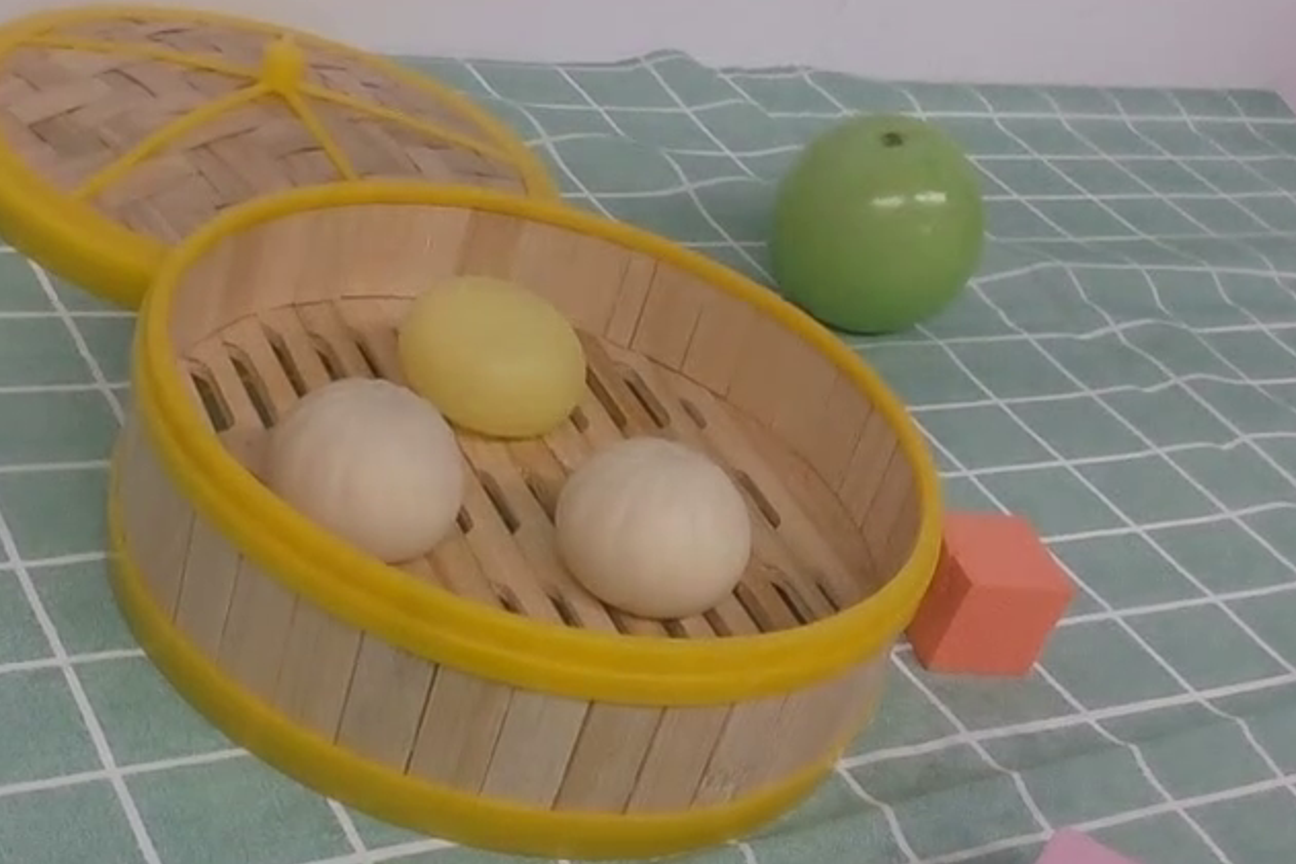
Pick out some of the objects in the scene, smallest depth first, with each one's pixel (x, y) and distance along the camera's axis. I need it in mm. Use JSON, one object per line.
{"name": "round bamboo basket", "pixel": [473, 692], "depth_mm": 418}
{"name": "white egg", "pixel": [374, 464], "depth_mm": 454}
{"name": "white egg", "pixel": [654, 528], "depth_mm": 470}
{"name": "orange block", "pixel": [995, 596], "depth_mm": 524}
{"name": "yellow egg", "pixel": [493, 356], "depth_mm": 525}
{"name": "green round fruit", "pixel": [878, 224], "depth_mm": 668}

